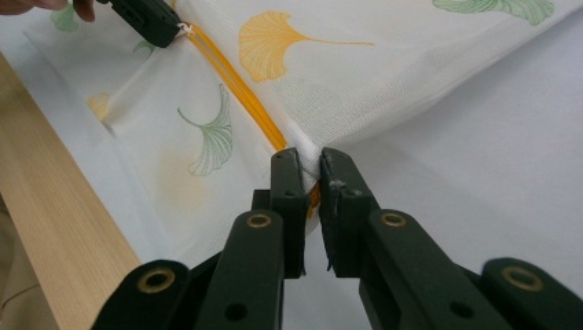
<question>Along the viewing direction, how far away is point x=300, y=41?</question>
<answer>About 17.4 centimeters from the camera.</answer>
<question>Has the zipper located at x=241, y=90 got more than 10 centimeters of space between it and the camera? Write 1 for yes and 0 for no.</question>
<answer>1</answer>
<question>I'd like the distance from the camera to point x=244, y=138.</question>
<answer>Point x=244, y=138 sits about 17.4 centimeters away.</answer>
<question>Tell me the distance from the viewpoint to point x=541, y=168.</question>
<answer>Looks like 13.5 centimeters.</answer>
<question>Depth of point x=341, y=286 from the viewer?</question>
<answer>About 13.6 centimeters.</answer>
